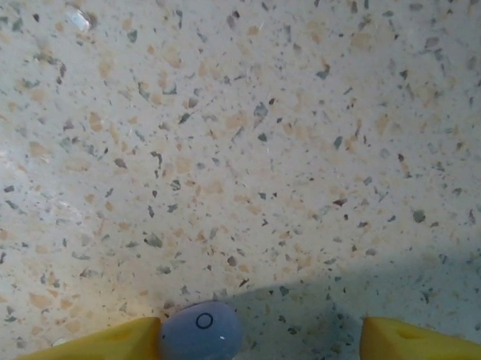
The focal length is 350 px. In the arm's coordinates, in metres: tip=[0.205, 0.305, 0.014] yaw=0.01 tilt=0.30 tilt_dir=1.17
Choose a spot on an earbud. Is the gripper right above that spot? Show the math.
Earbud: pixel (200, 331)
Going straight down, the gripper lands at: (260, 327)
Offset right in the picture ≈ -0.015 m
Offset up in the picture ≈ 0.006 m
Picture right, in the arm's axes = (cos(yaw), sin(yaw)) = (cos(0.01), sin(0.01)) = (1.000, 0.010)
Picture up, in the arm's axes = (-sin(yaw), cos(yaw)) = (-0.010, 1.000)
Move = offset right × picture right + offset up × picture up = -0.015 × (1.000, 0.010) + 0.006 × (-0.010, 1.000) = (-0.015, 0.006) m
New position = tip + move = (0.205, 0.305) + (-0.015, 0.006) = (0.190, 0.311) m
Distance to move = √((-0.015)² + 0.006²) = 0.016 m
Lined up (within 0.02 m)? 0.016 < 0.02, so yes
